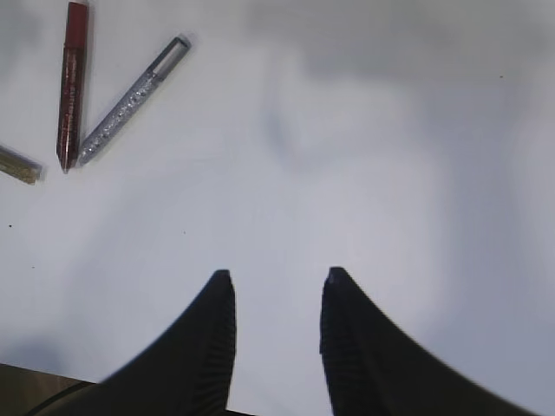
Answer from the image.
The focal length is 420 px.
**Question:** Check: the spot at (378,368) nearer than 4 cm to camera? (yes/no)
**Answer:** no

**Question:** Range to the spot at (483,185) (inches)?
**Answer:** The depth is 11.3 in.

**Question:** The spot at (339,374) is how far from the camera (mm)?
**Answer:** Somewhere near 97 mm.

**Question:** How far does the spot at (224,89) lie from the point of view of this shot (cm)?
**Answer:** The camera is 31.5 cm from the spot at (224,89).

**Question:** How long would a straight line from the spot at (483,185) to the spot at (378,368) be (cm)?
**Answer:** Around 24.9 cm.

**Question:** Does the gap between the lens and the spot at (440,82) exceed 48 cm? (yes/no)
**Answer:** no

